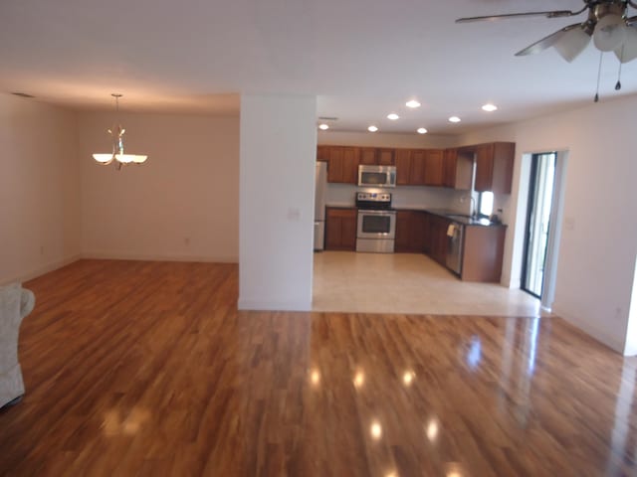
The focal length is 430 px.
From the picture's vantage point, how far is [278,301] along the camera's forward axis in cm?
506

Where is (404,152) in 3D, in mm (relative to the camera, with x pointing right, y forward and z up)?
(1712, 8578, 1712)

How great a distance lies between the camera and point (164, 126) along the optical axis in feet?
23.5

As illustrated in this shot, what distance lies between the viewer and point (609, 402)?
10.4ft

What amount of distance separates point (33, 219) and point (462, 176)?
7.00 m

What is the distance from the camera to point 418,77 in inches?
141

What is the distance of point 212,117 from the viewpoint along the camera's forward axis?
7141 millimetres

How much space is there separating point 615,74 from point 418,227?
221 inches

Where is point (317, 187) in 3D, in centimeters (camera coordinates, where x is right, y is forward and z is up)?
(-3, 827, 98)

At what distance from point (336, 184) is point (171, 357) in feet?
19.8

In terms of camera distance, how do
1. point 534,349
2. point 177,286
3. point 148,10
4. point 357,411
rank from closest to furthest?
point 148,10 → point 357,411 → point 534,349 → point 177,286

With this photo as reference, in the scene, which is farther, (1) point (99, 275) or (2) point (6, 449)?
(1) point (99, 275)

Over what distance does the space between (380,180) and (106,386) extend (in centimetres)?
653

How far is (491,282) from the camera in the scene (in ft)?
21.8

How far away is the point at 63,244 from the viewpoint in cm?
685

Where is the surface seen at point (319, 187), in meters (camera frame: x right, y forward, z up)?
(0.03, 8.33, 0.99)

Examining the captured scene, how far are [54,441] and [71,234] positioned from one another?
537cm

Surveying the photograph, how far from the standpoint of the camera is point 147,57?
3.22 meters

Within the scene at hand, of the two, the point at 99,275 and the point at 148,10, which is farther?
the point at 99,275

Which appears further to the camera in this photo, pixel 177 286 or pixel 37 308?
pixel 177 286

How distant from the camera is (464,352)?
157 inches

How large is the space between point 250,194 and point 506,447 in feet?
11.2

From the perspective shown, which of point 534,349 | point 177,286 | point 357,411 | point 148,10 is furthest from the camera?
point 177,286
